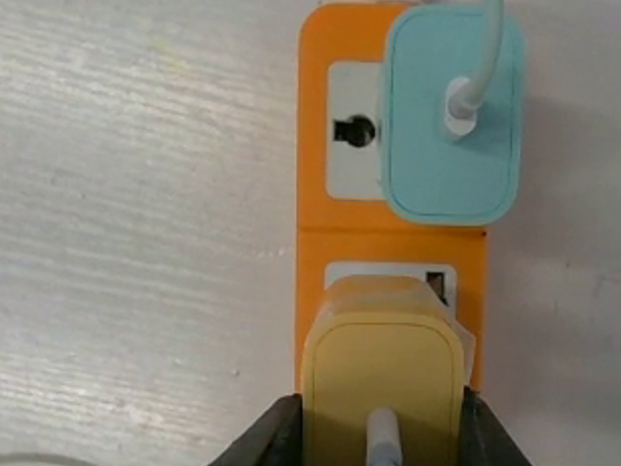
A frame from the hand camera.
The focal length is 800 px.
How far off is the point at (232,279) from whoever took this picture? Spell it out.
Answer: nine inches
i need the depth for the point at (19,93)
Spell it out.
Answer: ten inches
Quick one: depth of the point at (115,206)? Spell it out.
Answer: nine inches
